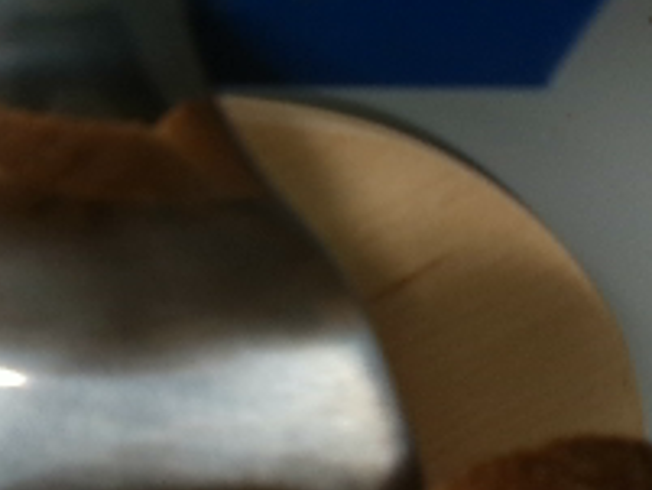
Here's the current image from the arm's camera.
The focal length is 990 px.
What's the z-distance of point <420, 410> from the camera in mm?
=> 109 millimeters
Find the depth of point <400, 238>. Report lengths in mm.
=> 104 millimeters
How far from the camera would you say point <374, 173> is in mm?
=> 101 millimeters
